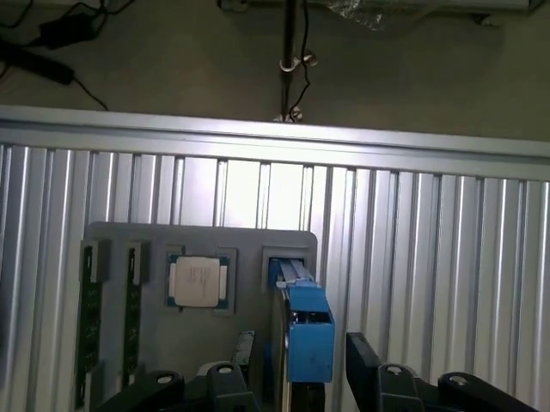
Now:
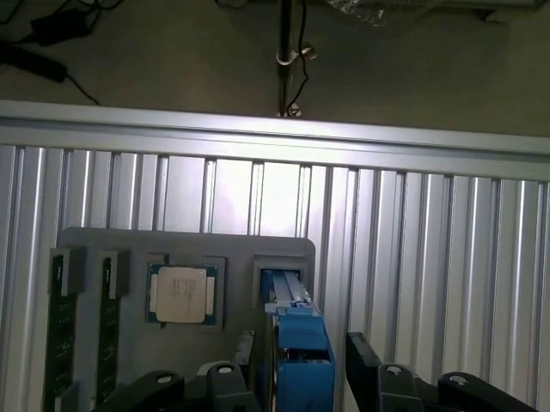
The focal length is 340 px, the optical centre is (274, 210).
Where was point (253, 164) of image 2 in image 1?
[261, 164]
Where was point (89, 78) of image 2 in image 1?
[95, 80]
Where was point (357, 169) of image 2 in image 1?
[354, 169]
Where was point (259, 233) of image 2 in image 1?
[266, 227]
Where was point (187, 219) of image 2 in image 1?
[201, 214]
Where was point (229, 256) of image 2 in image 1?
[240, 247]
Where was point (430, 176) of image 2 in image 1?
[421, 175]
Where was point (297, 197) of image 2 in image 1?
[301, 195]
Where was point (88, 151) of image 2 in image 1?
[111, 153]
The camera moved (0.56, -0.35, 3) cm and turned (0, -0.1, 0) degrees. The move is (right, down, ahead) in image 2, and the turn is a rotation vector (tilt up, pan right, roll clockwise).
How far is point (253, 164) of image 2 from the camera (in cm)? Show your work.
Match in image 1: (261, 164)
Lens distortion: small
Without the rotation = (261, 164) rotated by (0, 0.1, 0) degrees = (262, 164)
Shift in x = 262 - 253 = 9 px, too small to triangulate
Estimated depth ~ 28.2 cm
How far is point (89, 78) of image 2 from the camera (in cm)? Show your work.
Match in image 1: (95, 80)
Lens distortion: small
Without the rotation = (95, 80) rotated by (0, 0.1, 0) degrees = (96, 80)
Shift in x = 96 - 89 = 7 px, too small to triangulate
Estimated depth ~ 109.1 cm
